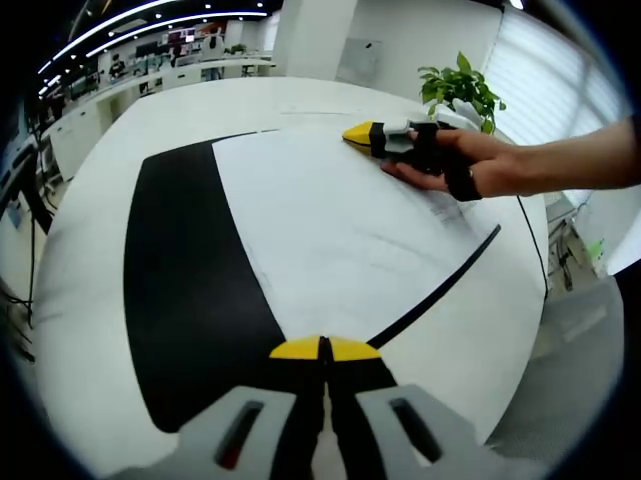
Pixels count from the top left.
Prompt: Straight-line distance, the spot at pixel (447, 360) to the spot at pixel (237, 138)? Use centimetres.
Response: 35.5 cm

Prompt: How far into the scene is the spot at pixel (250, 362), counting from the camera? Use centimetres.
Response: 10.5 cm

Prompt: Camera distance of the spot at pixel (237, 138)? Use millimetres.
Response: 262 mm

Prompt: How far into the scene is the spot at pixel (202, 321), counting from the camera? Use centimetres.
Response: 11.3 cm

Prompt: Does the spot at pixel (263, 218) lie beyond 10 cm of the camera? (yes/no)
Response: yes

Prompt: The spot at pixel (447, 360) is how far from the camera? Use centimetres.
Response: 12.5 cm

